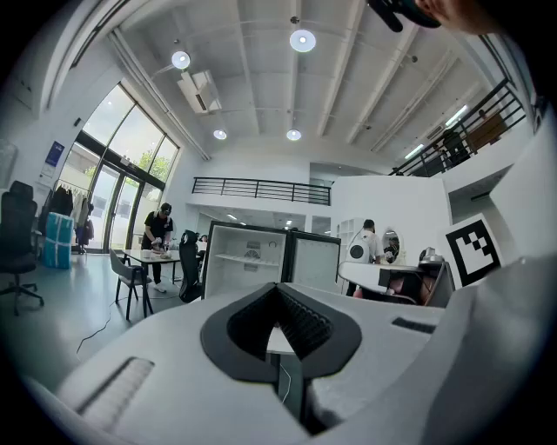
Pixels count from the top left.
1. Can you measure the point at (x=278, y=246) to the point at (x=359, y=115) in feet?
18.9 ft
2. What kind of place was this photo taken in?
A large, high-ceilinged indoor room
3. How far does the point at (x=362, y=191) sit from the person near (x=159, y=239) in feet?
14.2 ft
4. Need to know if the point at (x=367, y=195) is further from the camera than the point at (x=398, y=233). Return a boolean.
true
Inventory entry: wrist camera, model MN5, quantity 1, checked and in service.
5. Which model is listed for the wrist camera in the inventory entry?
Model MN5
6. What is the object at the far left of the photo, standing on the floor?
It is a black office chair.
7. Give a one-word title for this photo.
Workspace
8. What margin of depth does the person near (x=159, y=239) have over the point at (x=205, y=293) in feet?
3.7 ft
